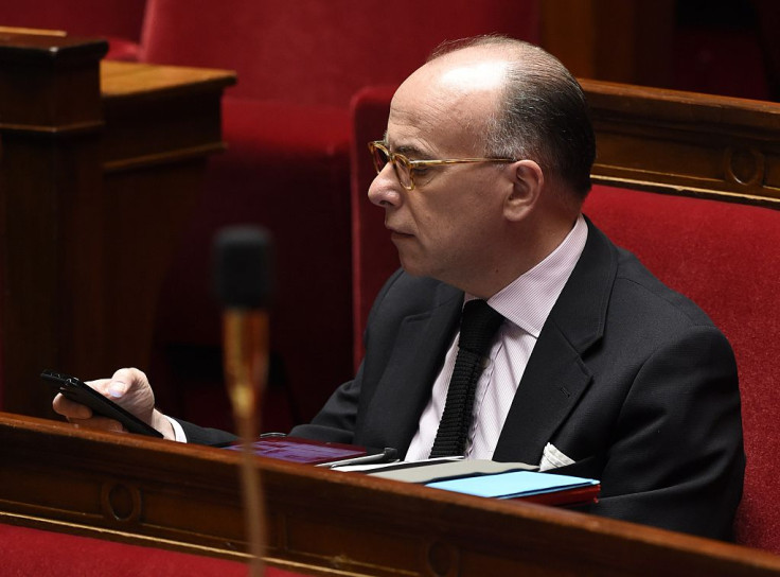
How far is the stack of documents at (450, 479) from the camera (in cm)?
877.7
